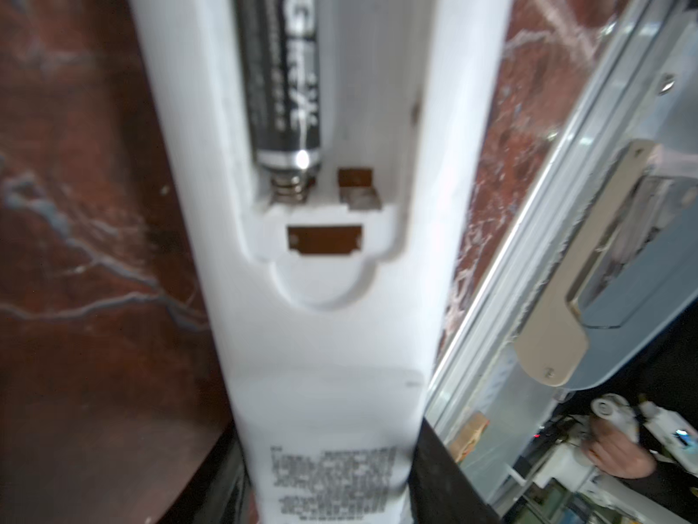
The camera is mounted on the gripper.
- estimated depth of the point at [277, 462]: 0.075 metres
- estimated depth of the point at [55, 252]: 0.048 metres
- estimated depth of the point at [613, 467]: 0.581 metres
